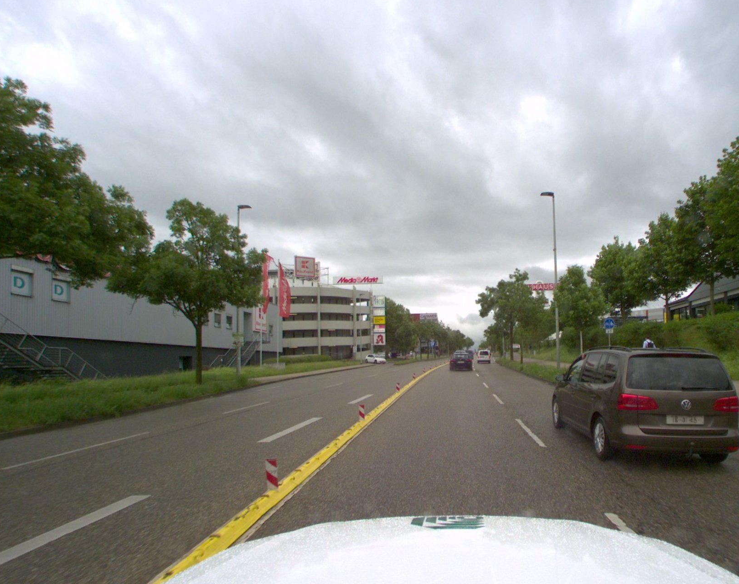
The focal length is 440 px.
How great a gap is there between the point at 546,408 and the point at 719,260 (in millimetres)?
24627

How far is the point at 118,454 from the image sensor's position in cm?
779

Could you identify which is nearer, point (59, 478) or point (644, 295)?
point (59, 478)

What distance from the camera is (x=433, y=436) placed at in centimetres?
766

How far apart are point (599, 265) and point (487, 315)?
1356cm

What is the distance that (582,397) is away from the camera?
6.47m

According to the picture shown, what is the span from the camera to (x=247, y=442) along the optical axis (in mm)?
8059

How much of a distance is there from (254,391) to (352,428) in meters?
13.9

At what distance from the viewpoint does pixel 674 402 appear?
3900 millimetres

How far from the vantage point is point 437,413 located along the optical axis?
10447 mm

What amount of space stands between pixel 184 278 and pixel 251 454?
15451mm

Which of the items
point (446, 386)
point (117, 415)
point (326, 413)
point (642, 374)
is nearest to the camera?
point (642, 374)

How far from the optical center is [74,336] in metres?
33.6

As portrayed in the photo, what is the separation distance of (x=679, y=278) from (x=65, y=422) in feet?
130

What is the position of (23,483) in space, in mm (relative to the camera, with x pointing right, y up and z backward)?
(-4395, -2486, -6281)

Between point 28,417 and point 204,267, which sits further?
point 204,267

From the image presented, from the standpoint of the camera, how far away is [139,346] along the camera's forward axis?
131 ft

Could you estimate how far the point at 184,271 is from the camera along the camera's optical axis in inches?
824

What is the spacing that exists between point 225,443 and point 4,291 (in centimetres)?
2771

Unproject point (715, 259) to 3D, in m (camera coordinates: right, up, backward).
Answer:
(23.28, 2.31, -26.83)

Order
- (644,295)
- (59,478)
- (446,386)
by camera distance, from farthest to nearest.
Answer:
1. (644,295)
2. (446,386)
3. (59,478)

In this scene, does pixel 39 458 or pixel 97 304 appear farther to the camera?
pixel 97 304

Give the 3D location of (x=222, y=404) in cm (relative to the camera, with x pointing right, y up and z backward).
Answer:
(-487, -386, -1579)
